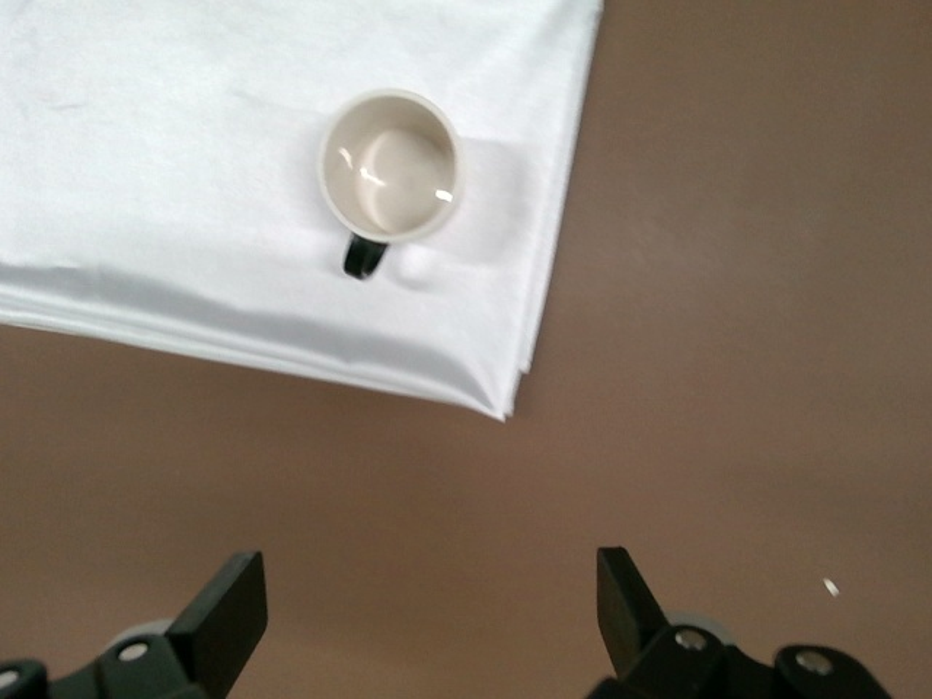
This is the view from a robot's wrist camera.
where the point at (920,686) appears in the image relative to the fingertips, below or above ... Below.
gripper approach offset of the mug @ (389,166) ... 0.299 m.
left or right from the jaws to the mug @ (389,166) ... Left.
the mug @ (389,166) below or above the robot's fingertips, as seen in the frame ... Above.
